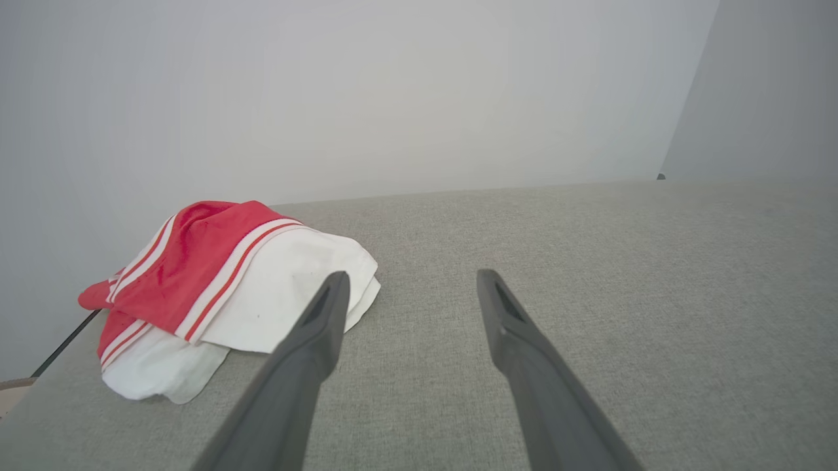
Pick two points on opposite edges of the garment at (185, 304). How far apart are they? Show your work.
Physical size ~ 20.3 cm
Edges: (100, 343), (338, 236)
Size in the image = sqrt((338 - 100)**2 + (343 - 236)**2) = 261 px
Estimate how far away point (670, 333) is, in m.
0.22
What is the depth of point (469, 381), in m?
0.20
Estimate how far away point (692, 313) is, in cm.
22.9
